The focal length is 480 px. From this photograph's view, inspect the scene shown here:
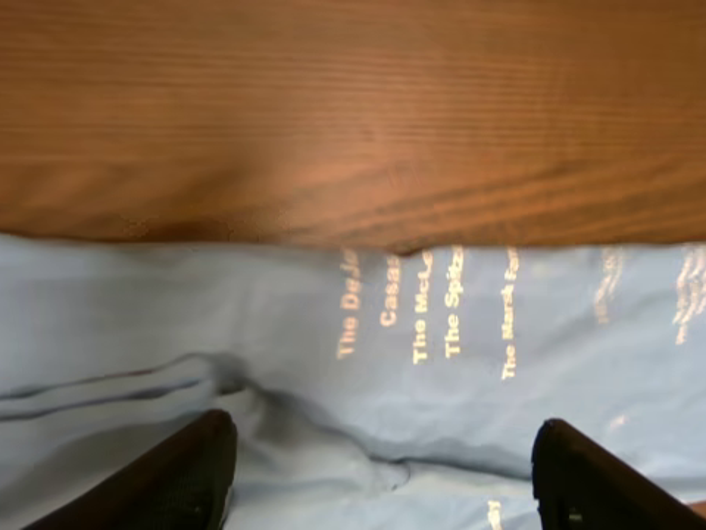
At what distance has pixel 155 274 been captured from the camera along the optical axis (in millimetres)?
228

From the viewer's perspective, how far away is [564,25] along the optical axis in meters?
0.253

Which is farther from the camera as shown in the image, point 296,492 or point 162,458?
point 296,492

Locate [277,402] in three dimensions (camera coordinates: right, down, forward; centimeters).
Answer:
(-3.7, 6.7, 23.7)

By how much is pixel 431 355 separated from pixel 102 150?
184 mm

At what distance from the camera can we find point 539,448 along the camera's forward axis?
0.300 ft

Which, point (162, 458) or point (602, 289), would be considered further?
point (602, 289)

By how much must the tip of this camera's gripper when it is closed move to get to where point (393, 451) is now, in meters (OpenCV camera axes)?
(0.016, 0.068, 0.166)

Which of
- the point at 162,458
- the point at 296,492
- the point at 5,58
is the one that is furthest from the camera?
the point at 296,492

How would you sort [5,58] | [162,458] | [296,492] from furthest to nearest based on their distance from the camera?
[296,492], [5,58], [162,458]

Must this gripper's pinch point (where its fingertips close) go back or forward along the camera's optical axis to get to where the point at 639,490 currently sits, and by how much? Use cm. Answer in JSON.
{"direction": "back", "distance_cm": 3.4}

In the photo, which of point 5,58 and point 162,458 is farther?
point 5,58

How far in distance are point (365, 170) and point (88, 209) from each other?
0.129m

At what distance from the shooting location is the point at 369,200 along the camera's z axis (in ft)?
0.803

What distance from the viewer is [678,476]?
0.983 ft

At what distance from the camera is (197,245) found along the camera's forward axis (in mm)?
229

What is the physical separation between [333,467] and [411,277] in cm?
10.9

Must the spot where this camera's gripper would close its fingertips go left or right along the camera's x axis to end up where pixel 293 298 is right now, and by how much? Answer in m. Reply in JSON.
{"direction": "left", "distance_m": 0.033}

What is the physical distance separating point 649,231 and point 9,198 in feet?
1.096

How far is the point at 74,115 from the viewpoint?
218 millimetres

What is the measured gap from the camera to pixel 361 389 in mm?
246

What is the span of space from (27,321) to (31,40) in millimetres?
121

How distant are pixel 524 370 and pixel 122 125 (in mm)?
236

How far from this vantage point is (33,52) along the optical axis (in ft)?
0.700

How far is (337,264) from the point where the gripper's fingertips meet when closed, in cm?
13.6

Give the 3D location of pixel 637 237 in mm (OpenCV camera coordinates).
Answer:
(172, -16, 276)

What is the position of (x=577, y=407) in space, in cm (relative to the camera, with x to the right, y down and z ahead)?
(13.3, 8.4, 27.3)
